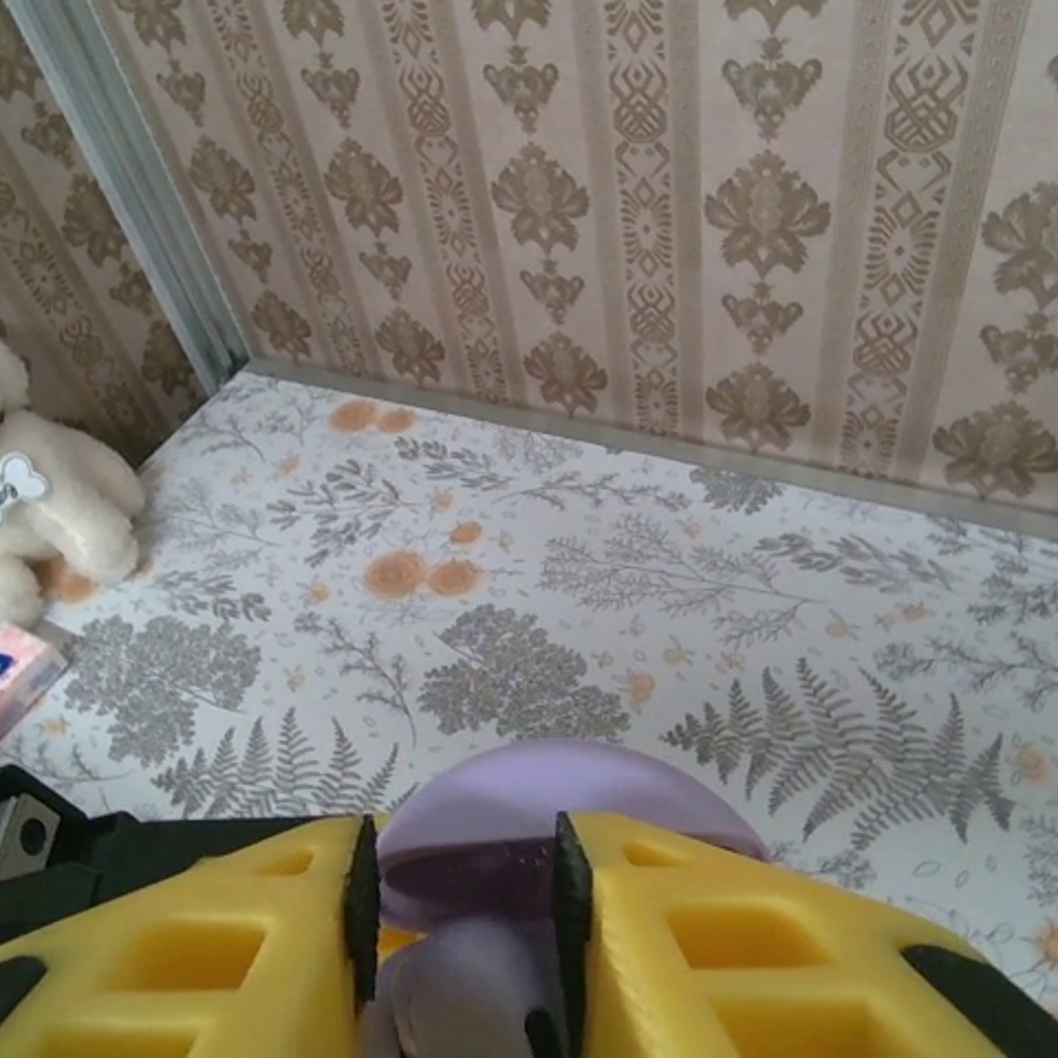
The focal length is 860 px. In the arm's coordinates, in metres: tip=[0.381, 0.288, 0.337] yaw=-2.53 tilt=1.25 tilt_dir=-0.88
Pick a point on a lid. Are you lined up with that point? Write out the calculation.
Lid: pixel (468, 847)
Where the gripper would land if lowered vertically: (470, 858)
Error right in the image ≈ 0.000 m
Error up in the image ≈ 0.001 m
Image right, in the arm's axes = (cos(yaw), sin(yaw)) = (cos(-2.53), sin(-2.53)) = (-0.819, -0.574)
Image up, in the arm's axes = (-sin(yaw), cos(yaw)) = (0.574, -0.819)
Move = error right * image right + error up * image up = 0.000 * (-0.819, -0.574) + 0.001 * (0.574, -0.819) = (0.001, -0.001) m
Goal = tip + move = (0.381, 0.288) + (0.001, -0.001) = (0.382, 0.287) m
Distance to move = sqrt(0.001^2 + (-0.001)^2) = 0.001 m
Lined up (within 0.02 m)? 0.001 < 0.02, so yes
